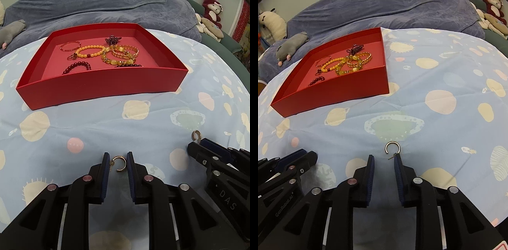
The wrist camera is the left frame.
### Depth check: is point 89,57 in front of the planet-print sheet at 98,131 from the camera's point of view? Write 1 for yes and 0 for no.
0

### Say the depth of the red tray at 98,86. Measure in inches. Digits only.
5.5

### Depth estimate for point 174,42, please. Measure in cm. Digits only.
32.3

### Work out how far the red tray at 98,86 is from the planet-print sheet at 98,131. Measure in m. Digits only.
0.055

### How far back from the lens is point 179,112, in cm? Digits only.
16.8

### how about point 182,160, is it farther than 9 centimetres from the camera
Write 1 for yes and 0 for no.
1

